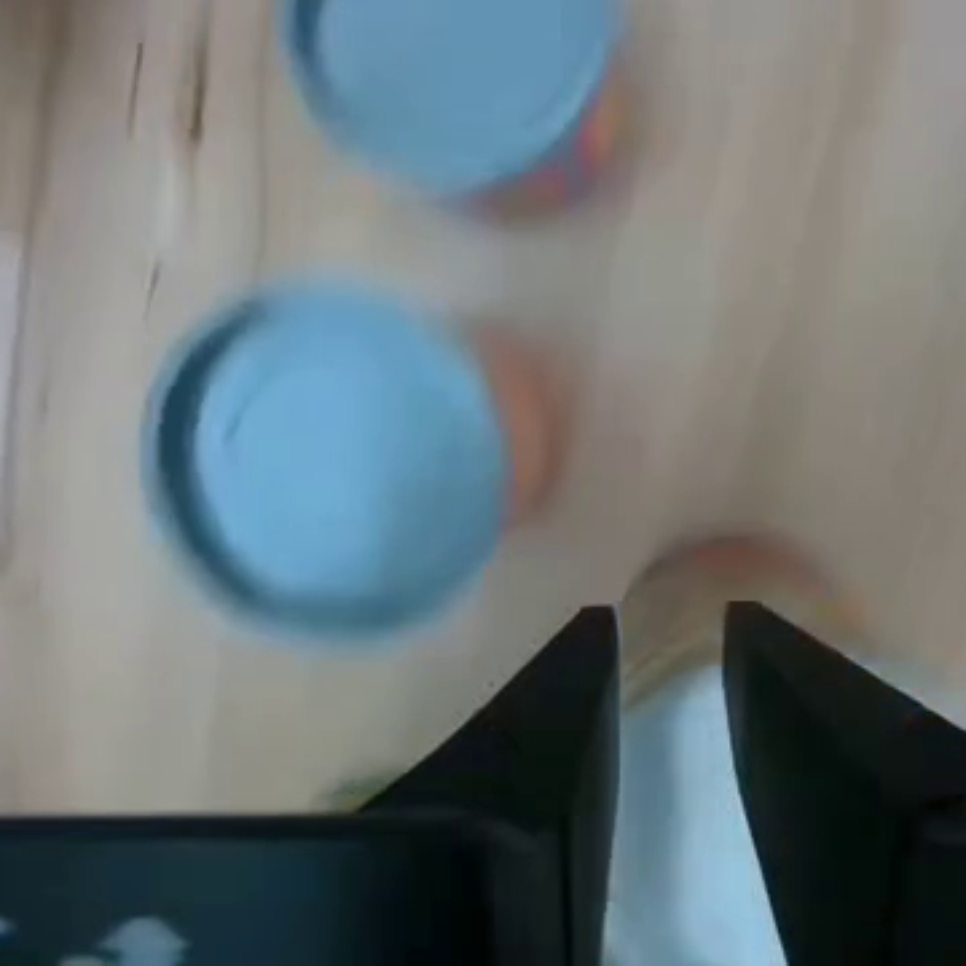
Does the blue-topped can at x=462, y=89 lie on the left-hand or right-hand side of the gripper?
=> Left
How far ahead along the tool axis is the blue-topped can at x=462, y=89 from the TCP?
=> ~3.7 inches
